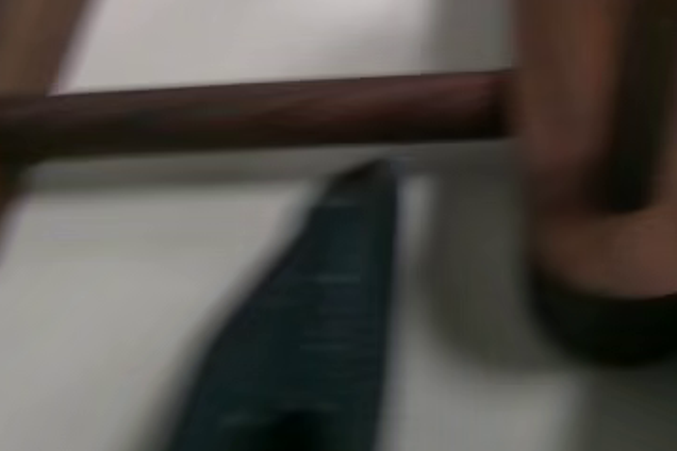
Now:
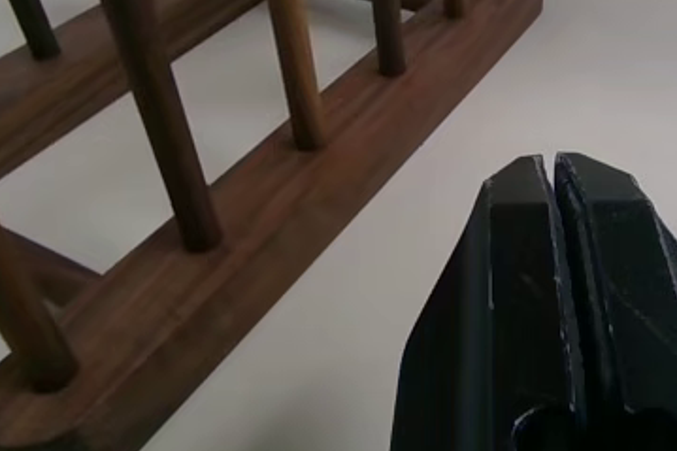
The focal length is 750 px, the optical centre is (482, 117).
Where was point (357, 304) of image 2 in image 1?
[325, 10]
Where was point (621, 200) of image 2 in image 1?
on the gripper
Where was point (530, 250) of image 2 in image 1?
on the gripper
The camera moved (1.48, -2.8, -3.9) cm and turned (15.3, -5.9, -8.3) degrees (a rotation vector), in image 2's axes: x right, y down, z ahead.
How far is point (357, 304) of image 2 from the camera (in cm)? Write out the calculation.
Match in image 1: (325, 10)
Lens distortion: small
With the camera's turn undone = (325, 10) rotated by (-15.3, 5.9, 8.3) degrees = (407, 195)
Shift in y = 195 - 304 = -109 px
Pixels from centre = 195 - 117 = 78 px
Depth = (focal length * move down - pixels from centre * move ahead) / shift = (750 * (-2.8) - 78 * (-3.9)) / (-109) = (-2100 - (-304.2)) / (-109) = -1795.8 / (-109) = 16.5 cm
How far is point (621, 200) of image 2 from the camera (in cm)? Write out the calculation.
Match in image 1: it moves with the camera, so can't triangulate
Depth by eye ≈ 8.1 cm
